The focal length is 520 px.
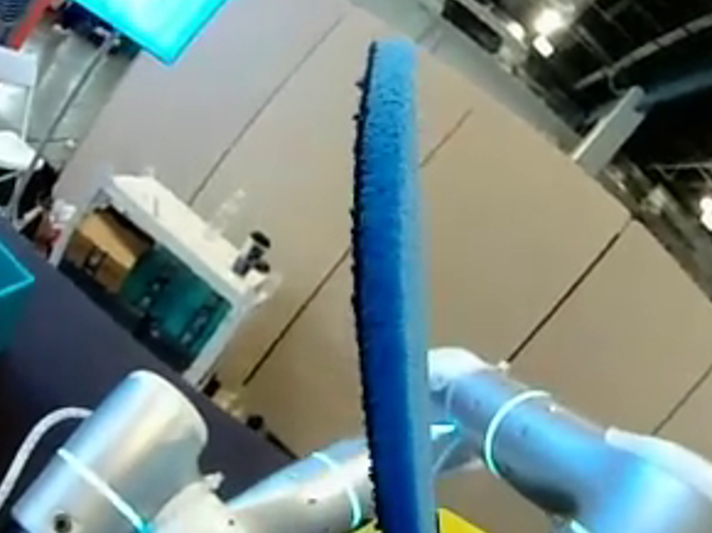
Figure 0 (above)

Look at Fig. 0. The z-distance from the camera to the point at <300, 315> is 7.4 feet.
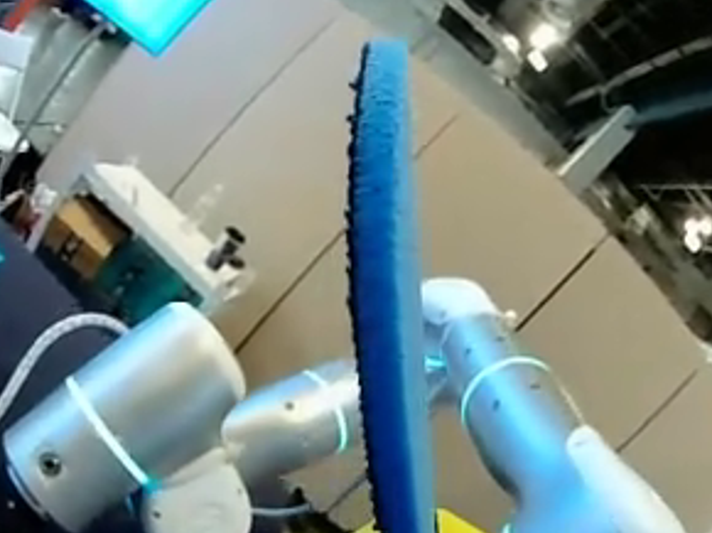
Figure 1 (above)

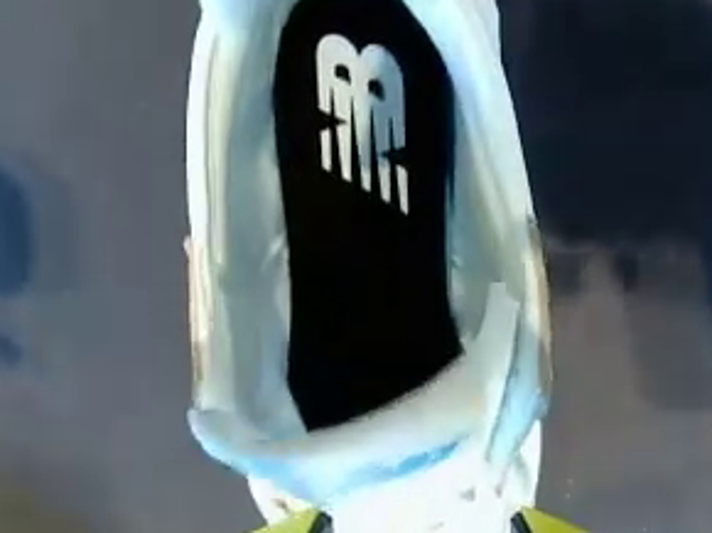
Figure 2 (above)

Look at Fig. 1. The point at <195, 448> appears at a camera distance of 1.2 feet.
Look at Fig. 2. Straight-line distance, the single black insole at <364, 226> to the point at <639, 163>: 0.4 feet.
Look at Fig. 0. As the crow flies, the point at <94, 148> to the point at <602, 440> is 9.0 feet.
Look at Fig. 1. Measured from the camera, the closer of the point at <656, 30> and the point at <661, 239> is the point at <656, 30>.
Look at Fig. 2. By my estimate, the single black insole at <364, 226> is 0.6 feet from the camera.
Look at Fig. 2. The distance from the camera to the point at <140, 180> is 0.8 feet.
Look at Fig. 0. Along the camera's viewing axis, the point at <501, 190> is 6.7 feet out.
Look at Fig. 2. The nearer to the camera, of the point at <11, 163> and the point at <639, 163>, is the point at <639, 163>.
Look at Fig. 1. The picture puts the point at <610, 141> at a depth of 20.6 feet.
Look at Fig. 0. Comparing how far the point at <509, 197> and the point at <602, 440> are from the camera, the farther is the point at <509, 197>.
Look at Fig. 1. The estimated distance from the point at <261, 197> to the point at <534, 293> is 4.1 feet.
